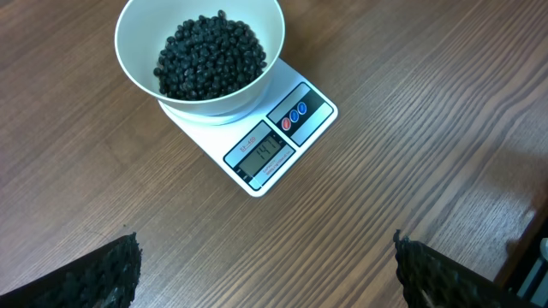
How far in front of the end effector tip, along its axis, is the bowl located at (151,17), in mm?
270 millimeters
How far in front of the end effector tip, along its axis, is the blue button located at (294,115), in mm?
253 millimeters
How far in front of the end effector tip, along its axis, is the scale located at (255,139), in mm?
229 millimeters
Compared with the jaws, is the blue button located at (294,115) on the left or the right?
Right
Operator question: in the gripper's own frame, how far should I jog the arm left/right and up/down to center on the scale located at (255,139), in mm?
22 millimeters left and 55 millimeters down
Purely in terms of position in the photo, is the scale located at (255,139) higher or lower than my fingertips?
Higher
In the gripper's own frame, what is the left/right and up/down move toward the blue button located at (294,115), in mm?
23 millimeters right and 33 millimeters down
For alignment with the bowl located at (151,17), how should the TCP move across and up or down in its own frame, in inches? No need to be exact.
5 inches left and 3 inches up
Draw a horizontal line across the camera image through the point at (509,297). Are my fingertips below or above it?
Above
